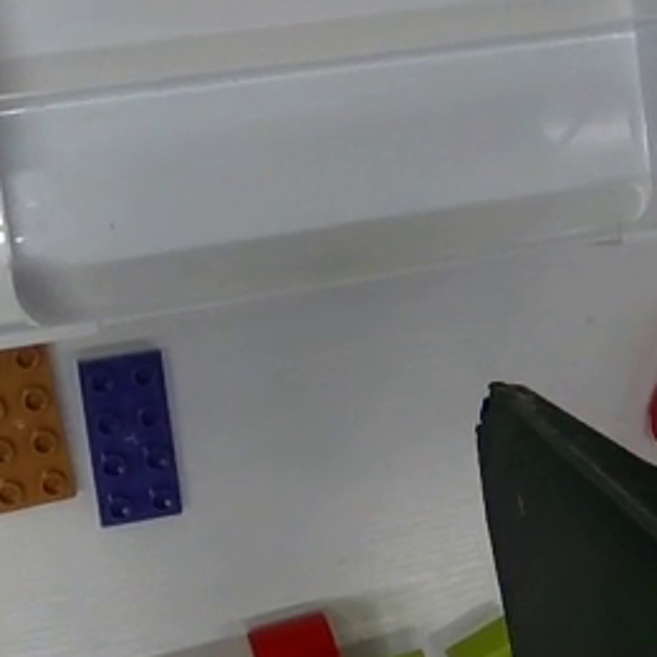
If the purple lego at column 122, row 387 were moved to the other side of the orange-brown lego at column 21, row 438, which way would it travel in the picture, right or left?
Answer:
left
Compared with the spot now at the image centre, does the orange-brown lego at column 21, row 438 slip out of the picture later or earlier when the camera turns right?
Answer:
earlier
A vertical line starts at the photo's centre and slides sideways. To reach a side edge without ever crossing the purple lego at column 122, row 387, which way should it slide, right or left?
Answer:
right
